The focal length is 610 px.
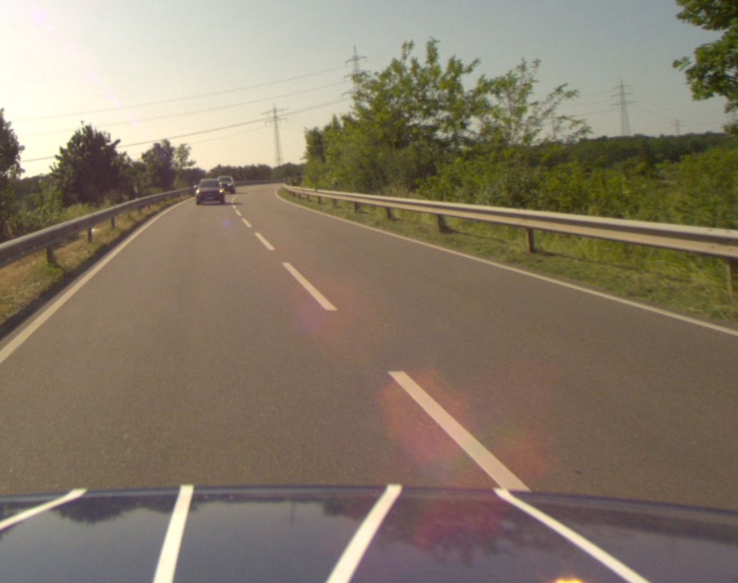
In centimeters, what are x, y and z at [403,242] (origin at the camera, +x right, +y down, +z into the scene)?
(62, -117, 1526)

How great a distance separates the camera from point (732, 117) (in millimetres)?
11281

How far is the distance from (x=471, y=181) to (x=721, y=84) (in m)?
9.85

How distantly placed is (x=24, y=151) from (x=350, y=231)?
1258cm

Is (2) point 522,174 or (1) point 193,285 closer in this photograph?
(1) point 193,285

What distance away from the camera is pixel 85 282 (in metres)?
9.23

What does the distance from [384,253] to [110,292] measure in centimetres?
619

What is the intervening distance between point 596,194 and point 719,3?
6.01 meters

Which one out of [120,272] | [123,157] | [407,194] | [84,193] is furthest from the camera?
[123,157]

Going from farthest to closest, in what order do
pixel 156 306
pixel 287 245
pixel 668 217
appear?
1. pixel 287 245
2. pixel 668 217
3. pixel 156 306

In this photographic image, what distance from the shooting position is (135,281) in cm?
947

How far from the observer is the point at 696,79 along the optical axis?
11.5 meters

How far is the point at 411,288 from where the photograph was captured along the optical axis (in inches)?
370

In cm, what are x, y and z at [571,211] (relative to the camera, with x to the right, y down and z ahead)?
(440, -196, 1621)

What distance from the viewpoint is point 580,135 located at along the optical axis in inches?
781

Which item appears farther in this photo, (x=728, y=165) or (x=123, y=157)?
(x=728, y=165)

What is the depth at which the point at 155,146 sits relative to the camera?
5527cm

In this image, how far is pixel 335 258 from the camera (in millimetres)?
12366

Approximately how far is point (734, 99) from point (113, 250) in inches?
474

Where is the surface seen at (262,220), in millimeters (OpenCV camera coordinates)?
(-3913, -2462, 22045)

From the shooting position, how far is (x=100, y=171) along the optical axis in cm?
3509

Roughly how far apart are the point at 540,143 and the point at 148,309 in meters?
15.9

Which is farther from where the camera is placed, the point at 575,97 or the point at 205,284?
the point at 575,97
